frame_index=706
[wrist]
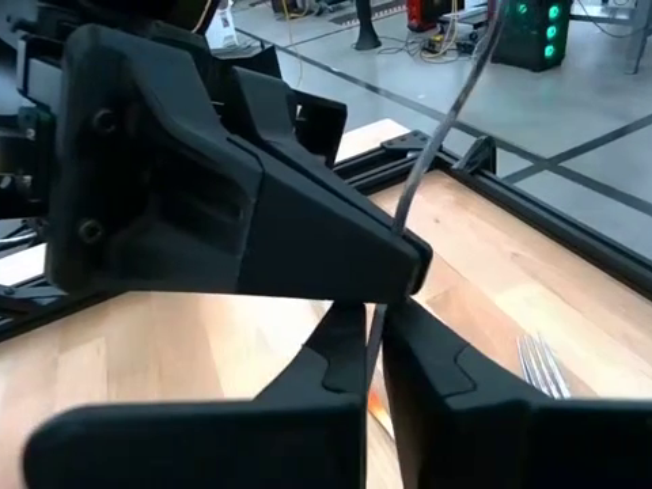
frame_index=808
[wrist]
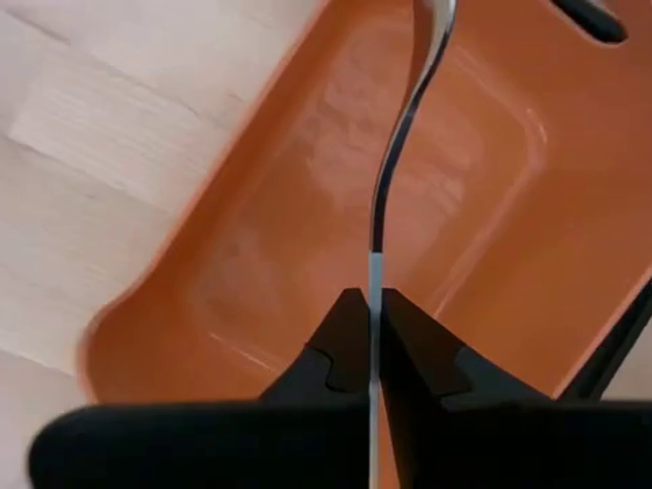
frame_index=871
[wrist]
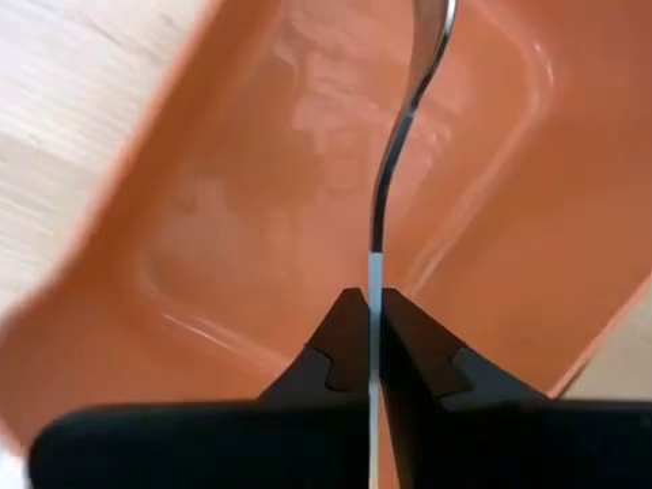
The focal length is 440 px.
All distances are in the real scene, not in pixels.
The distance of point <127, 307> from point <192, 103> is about 0.08m.
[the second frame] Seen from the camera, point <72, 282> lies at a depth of 0.20m.
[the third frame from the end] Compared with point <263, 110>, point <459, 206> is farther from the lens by 0.39m.
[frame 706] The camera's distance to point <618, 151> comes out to 2.14m.
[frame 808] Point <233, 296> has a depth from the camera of 0.21m.
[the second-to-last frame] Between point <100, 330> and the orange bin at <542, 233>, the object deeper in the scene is the orange bin at <542, 233>.
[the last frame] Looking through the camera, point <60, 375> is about 0.12m away.
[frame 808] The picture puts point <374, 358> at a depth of 0.09m.
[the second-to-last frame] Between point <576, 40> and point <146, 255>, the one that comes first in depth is point <576, 40>.
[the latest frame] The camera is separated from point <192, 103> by 0.16m.
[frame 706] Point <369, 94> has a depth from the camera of 3.28m.
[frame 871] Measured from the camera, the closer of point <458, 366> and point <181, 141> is point <458, 366>.
